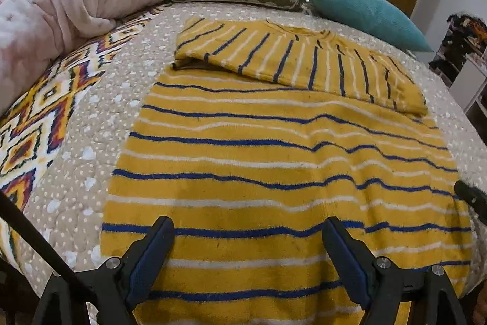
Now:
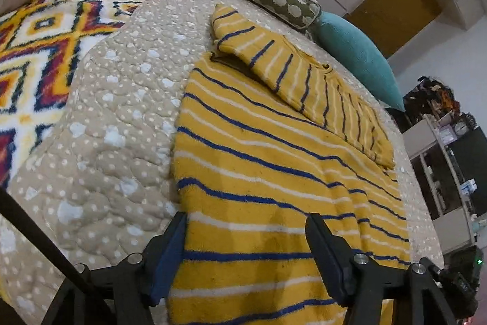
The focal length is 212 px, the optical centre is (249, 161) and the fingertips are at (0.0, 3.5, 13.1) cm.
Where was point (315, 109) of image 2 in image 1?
[298, 74]
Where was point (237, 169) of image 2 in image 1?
[181, 153]
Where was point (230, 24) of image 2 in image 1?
[191, 32]
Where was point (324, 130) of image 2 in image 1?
[305, 91]
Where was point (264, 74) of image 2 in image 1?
[223, 61]
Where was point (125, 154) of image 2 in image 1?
[93, 163]
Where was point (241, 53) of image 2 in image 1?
[194, 53]
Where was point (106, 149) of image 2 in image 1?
[81, 163]
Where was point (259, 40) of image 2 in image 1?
[226, 34]
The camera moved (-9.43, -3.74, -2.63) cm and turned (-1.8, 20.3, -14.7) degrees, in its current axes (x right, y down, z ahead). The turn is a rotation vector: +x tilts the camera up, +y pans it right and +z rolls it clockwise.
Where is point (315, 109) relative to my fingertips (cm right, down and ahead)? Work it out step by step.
Same point in image 1: (298, 74)
Lens distortion: small
Corrected for the turn = (298, 74) rotated by (1.8, -20.3, 14.7) degrees = (244, 75)
Shift in x = 244 − 315 = -71 px
Pixels from centre = 244 − 249 = -5 px
Depth = (focal length × move right − pixels from centre × move ahead) / shift = (212 × (-9.43) − (-5) × (-2.63)) / (-71) = (-1999.16 − 13.15) / (-71) = -2012.31 / (-71) = 28.3 cm
Right of the camera ≈ 9.4 cm
Down from the camera ≈ -7.4 cm
Offset = (right, down, depth) − fingertips = (9.4, -7.4, 28.3) − (0.0, 3.5, 13.1) = (9.4, -10.9, 15.2) cm
If I closed now, would that point be between the fingertips? no
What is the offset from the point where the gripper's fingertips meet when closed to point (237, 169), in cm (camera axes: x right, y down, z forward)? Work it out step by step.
Same point in image 1: (181, 153)
Lens distortion: small
Corrected for the turn = (181, 153) rotated by (1.8, -20.3, 14.7) degrees = (90, 112)
Shift in x = 90 − 237 = -147 px
Pixels from centre = 90 − 249 = -159 px
Depth = (focal length × move right − pixels from centre × move ahead) / shift = (212 × (-9.43) − (-159) × (-2.63)) / (-147) = (-1999.16 − 418.17) / (-147) = -2417.33 / (-147) = 16.4 cm
Right of the camera = (x − centre x) × depth / focal length = (237 − 249) × 16.4 / 212 = -0.9 cm
Down from the camera = (y − centre y) × depth / focal length = (169 − 161) × 16.4 / 212 = 0.6 cm
Offset = (right, down, depth) − fingertips = (-0.9, 0.6, 16.4) − (0.0, 3.5, 13.1) = (-0.9, -2.9, 3.3) cm
If I closed now, would that point be between the fingertips? no
